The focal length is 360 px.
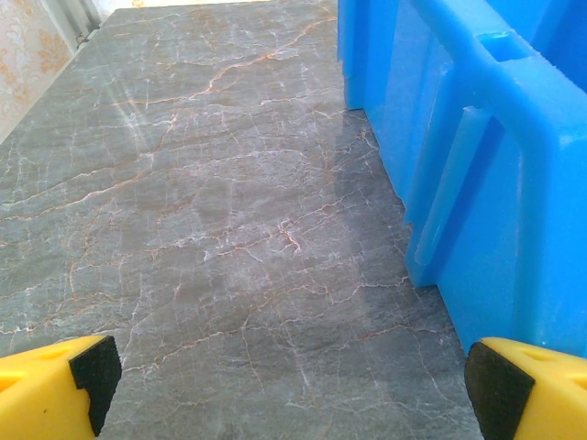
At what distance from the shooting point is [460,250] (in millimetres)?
131

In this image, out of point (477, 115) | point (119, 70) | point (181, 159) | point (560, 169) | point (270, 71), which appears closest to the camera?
point (560, 169)

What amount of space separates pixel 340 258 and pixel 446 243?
5.6 centimetres

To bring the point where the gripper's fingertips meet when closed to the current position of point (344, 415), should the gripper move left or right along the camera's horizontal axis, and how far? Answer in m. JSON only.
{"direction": "right", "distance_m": 0.020}

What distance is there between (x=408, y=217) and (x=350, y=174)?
6.8 cm

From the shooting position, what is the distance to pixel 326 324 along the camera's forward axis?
0.531 ft

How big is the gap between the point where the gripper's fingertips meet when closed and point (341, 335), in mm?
70

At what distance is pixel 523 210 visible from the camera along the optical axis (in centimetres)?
8.5

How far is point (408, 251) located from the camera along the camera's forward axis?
171 mm

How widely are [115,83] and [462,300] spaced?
0.309m

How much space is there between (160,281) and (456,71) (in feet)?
0.515

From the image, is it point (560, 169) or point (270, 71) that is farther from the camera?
point (270, 71)

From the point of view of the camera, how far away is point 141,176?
232 millimetres

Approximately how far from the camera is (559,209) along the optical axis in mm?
77

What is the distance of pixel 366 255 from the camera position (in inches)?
7.15

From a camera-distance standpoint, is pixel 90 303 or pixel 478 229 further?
pixel 90 303

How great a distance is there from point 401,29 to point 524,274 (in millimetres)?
110

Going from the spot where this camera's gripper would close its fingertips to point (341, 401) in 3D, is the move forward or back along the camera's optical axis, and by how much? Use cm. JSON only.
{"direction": "forward", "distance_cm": 4.9}

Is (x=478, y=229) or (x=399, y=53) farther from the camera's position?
(x=399, y=53)

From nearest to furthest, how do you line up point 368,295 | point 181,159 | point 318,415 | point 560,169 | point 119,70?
1. point 560,169
2. point 318,415
3. point 368,295
4. point 181,159
5. point 119,70

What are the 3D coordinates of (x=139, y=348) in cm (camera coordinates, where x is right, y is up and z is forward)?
(-6.8, -5.8, 16.3)

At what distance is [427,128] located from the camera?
0.406 feet

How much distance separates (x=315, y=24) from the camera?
13.25 inches

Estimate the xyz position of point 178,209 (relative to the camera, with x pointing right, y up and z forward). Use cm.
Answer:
(-6.5, 0.7, 21.2)

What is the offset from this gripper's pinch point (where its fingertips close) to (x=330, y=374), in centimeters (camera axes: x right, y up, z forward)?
(1.6, -2.9, 5.6)

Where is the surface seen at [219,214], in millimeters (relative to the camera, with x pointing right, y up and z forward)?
(-40, 4, 207)

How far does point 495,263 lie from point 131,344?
152 millimetres
